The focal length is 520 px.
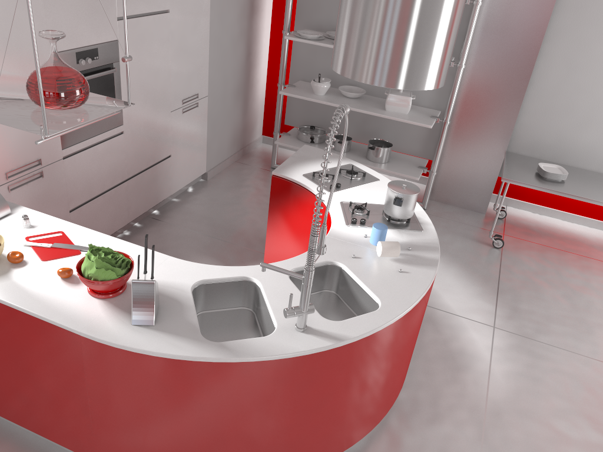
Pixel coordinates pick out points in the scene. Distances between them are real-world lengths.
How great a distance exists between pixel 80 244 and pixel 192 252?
1.62 meters

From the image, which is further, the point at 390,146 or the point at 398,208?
the point at 390,146

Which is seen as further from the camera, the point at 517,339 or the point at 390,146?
the point at 390,146

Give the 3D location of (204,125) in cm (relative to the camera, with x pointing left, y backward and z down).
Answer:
(91, -491, -94)

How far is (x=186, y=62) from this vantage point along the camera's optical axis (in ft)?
14.2

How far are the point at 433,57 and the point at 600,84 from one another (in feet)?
8.85

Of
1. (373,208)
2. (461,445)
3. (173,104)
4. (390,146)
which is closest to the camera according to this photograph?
(461,445)

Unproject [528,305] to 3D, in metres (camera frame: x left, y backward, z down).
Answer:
(-1.74, -4.01, 0.61)

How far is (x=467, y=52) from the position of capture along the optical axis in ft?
14.7

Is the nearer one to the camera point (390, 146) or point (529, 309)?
point (529, 309)

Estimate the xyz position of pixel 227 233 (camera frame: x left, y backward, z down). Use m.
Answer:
(0.62, -4.41, 0.07)

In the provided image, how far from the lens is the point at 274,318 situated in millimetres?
2197

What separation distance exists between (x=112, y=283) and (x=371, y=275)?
1191 millimetres

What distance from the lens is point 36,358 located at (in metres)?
2.19

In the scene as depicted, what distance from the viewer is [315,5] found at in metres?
5.09

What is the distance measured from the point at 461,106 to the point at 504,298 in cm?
191

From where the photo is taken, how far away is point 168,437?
2.18 metres

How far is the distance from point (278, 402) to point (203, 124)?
3311 millimetres

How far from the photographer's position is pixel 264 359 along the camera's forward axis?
2.00 m

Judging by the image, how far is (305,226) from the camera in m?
3.46

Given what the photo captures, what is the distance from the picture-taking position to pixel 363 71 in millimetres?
2673

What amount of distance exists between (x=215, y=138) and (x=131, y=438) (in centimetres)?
346

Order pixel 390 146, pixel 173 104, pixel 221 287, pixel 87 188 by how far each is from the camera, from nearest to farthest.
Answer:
pixel 221 287
pixel 87 188
pixel 173 104
pixel 390 146
